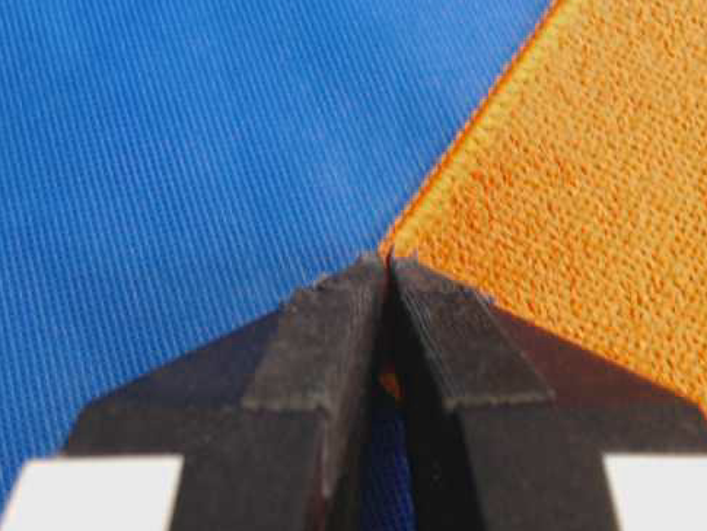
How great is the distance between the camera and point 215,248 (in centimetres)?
15.8

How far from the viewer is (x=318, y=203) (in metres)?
0.160

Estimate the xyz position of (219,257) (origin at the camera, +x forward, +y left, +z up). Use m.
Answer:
(0.157, 0.023, 0.001)

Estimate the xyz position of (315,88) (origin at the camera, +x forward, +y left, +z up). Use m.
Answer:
(0.168, 0.007, 0.032)

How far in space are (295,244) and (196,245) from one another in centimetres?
1.7

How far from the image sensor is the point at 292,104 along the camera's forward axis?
0.167 metres

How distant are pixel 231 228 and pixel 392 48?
0.149 feet

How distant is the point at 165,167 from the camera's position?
0.164m

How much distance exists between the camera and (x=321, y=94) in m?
0.168

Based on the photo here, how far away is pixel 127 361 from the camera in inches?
6.30

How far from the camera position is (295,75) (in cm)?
17.0

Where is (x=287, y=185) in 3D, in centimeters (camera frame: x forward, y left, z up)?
(16.1, 1.1, 1.4)

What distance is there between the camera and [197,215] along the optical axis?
0.525 feet

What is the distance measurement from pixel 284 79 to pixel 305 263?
0.112ft

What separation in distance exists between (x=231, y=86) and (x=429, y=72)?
0.036 metres

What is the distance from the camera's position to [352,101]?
167 mm

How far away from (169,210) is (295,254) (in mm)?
23

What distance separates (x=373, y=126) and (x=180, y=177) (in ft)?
0.116
